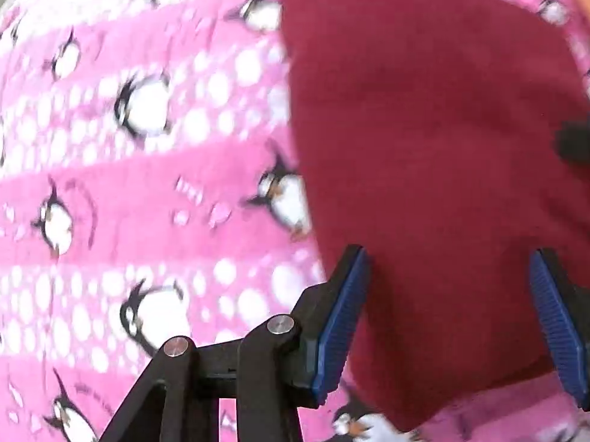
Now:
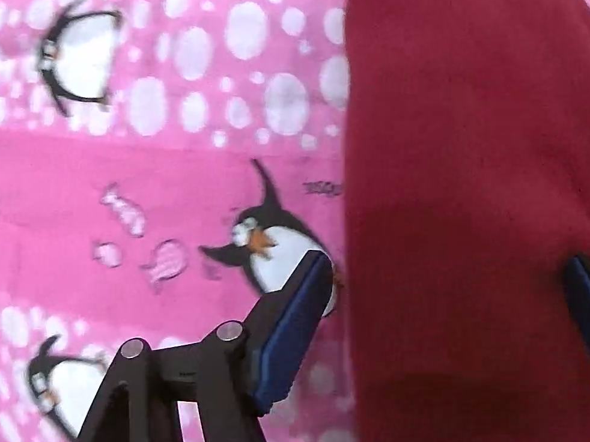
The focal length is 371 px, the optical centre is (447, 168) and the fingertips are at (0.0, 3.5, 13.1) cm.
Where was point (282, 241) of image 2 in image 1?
[290, 184]
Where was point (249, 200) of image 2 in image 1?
[266, 166]
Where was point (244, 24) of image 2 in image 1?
[246, 64]
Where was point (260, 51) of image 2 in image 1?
[259, 77]
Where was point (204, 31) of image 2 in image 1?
[223, 74]
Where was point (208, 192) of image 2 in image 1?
[241, 167]
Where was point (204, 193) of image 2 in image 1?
[238, 168]
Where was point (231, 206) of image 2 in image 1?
[256, 172]
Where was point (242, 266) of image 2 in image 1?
[266, 207]
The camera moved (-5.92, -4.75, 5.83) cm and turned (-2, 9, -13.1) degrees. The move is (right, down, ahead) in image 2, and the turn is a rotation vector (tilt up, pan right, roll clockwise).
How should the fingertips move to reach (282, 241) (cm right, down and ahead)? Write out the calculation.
Match in image 1: (290, 184)
Lens distortion: large, but it has little effect on this depth
With the camera's turn undone = (290, 184) rotated by (2, -9, 13.1) degrees = (218, 126)
Shift in y = 126 − 241 = -115 px
Pixels from centre = 126 − 168 = -42 px
Depth = (focal length × move down − pixels from centre × move ahead) ÷ shift = (371 × (-4.75) − (-42) × 5.83) ÷ (-115) = (-1762.25 − (-244.86)) ÷ (-115) = -1517.39 ÷ (-115) = 13.2 cm
Right of the camera ≈ -6.4 cm
Down from the camera ≈ 2.8 cm
Offset = (right, down, depth) − fingertips = (-6.4, 2.8, 13.2) − (0.0, 3.5, 13.1) = (-6.4, -0.7, 0.1) cm
If I closed now, would that point be between the fingertips? no
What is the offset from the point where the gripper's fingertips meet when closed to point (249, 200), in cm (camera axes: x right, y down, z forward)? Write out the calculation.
Match in image 1: (266, 166)
Lens distortion: too large to triangulate
Depth by eye ≈ 12.4 cm
Right of the camera ≈ -7.4 cm
Down from the camera ≈ 1.2 cm
Offset = (right, down, depth) − fingertips = (-7.4, 1.2, 12.4) − (0.0, 3.5, 13.1) = (-7.4, -2.3, -0.7) cm
If I closed now, would that point be between the fingertips? no
